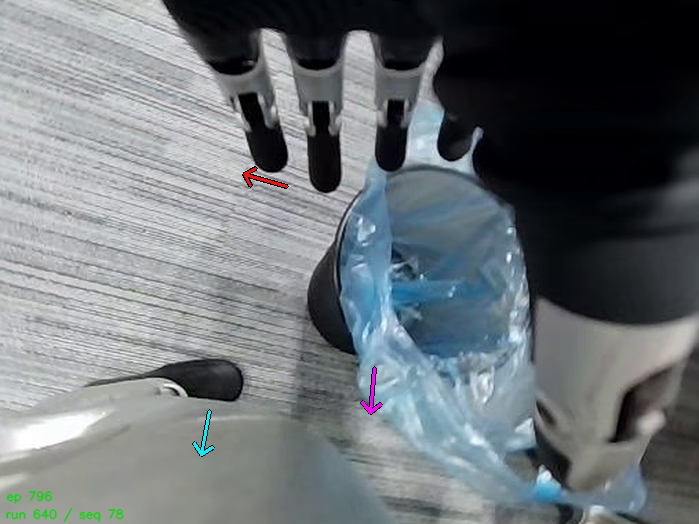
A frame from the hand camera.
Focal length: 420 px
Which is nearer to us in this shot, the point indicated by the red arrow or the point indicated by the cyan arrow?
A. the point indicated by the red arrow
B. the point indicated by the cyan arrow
B
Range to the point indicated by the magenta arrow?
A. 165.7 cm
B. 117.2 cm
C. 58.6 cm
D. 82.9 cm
C
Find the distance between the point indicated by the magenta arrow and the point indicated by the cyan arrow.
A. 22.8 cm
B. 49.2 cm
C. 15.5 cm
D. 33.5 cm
B
